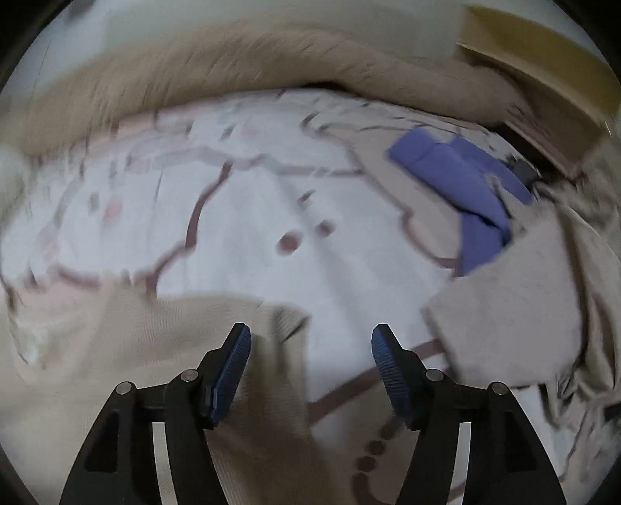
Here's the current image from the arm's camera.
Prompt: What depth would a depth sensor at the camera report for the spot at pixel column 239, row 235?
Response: 0.198 metres

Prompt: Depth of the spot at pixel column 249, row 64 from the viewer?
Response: 0.380 metres

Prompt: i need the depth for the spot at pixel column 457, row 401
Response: 0.061 metres

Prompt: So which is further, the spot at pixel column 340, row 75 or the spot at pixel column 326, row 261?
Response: the spot at pixel column 340, row 75

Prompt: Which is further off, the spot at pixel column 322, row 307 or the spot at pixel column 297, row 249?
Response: the spot at pixel column 297, row 249

